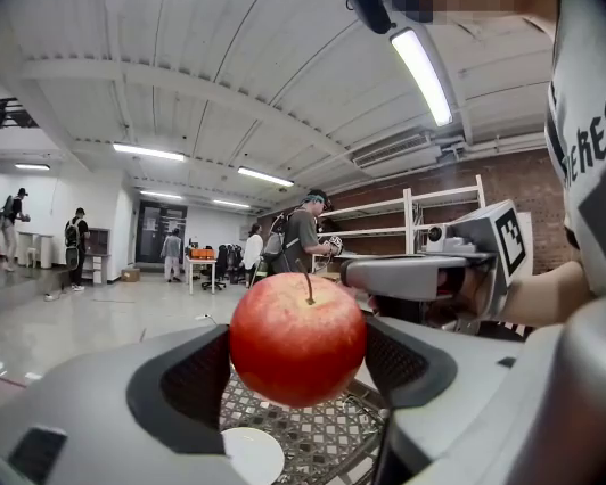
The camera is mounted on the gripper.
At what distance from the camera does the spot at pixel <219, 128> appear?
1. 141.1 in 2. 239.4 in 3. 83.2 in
3
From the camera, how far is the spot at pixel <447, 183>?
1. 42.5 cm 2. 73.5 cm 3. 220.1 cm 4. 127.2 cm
3
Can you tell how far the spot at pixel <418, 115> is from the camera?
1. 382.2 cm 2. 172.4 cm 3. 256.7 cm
2
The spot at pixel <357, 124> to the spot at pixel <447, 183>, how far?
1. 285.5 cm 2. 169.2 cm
2
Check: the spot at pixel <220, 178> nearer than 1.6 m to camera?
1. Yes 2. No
2
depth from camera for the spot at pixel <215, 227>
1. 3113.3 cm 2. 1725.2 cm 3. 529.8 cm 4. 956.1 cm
3
